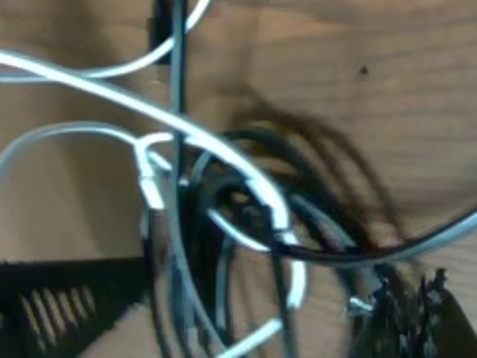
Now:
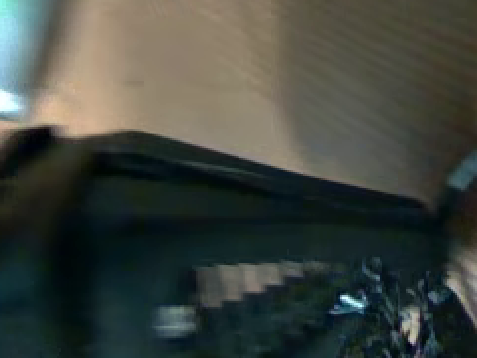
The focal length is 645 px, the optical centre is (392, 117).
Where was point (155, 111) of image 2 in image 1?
hidden
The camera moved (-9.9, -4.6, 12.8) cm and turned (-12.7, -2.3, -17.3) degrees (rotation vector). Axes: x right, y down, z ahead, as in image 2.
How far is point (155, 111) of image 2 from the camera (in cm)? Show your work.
In image 1: hidden, so can't triangulate
Depth by eye ≈ 31.3 cm
